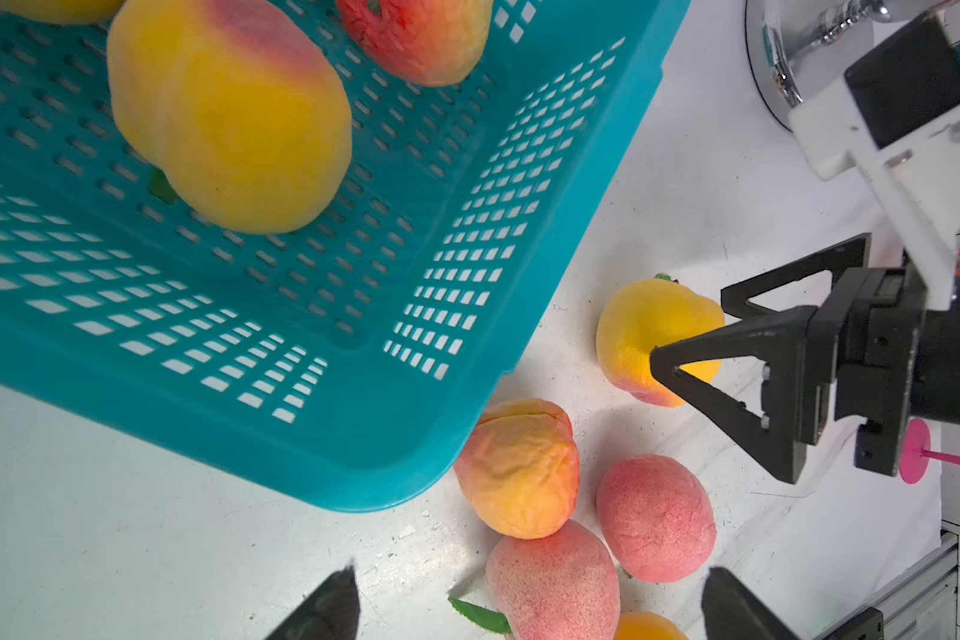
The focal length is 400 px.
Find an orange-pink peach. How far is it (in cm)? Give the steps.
Position in the image: (551, 578)
Edge pixels: (508, 622), (617, 584)
Span in the image = sqrt((617 - 508)^2 + (622 - 584)^2) = 115 px
Physical span ≈ 6.3 cm
Depth = focal length * physical span / span in the image = 400 * 6.3 / 115 = 21.9 cm
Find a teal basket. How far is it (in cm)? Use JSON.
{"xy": [309, 355], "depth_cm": 19.0}
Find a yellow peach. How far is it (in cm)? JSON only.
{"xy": [230, 97], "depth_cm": 13.2}
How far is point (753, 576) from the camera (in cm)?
37.2
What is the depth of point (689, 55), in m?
0.306
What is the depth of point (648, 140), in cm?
29.6
